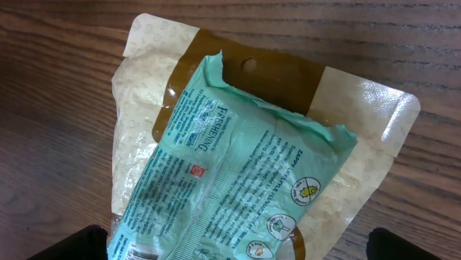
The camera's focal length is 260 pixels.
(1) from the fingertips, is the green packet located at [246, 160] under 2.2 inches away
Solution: yes
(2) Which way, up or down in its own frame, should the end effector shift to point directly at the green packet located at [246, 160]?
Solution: up
